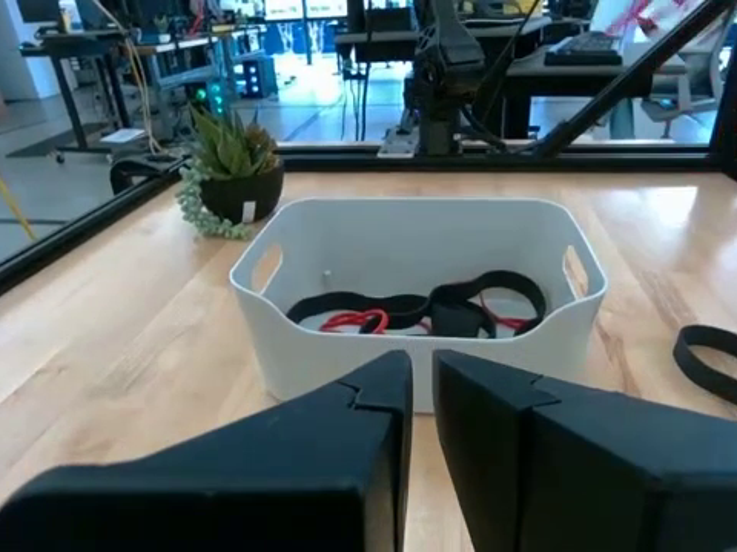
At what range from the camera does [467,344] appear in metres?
0.244

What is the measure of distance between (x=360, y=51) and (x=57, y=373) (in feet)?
3.498

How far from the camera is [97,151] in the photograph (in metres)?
3.941

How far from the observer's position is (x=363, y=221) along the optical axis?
0.365m

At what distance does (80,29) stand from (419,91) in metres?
3.915

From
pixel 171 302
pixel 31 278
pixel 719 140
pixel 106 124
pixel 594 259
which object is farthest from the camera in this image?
pixel 106 124

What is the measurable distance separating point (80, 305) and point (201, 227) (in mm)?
148

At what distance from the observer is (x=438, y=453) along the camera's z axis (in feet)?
0.844

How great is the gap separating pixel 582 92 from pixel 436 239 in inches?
33.93

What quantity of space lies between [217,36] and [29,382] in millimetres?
4576

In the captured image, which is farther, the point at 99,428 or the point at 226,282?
the point at 226,282

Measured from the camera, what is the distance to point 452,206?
0.353 meters

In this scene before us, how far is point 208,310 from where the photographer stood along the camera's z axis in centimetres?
39.5

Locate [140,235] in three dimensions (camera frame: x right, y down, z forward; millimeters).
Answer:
(-247, -44, 538)

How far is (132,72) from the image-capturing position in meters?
3.827

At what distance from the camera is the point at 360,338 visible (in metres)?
0.250

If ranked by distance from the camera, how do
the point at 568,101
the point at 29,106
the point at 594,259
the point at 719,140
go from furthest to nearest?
the point at 29,106
the point at 568,101
the point at 719,140
the point at 594,259

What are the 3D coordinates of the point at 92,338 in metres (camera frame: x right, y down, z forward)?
(-0.205, 0.046, 0.368)

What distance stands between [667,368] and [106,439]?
334 mm

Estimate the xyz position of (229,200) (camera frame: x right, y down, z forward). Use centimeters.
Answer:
(-14.4, -7.8, 51.5)

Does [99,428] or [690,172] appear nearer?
[99,428]

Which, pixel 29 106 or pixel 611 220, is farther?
pixel 29 106

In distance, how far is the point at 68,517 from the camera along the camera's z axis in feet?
0.118
